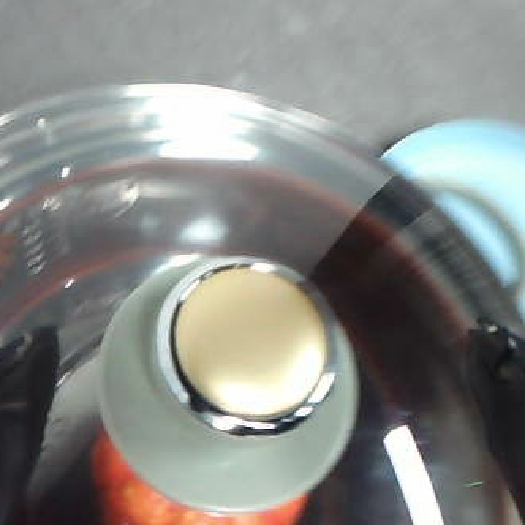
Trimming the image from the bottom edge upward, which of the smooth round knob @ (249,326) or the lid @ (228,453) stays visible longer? The smooth round knob
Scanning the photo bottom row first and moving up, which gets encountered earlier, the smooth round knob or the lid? The lid
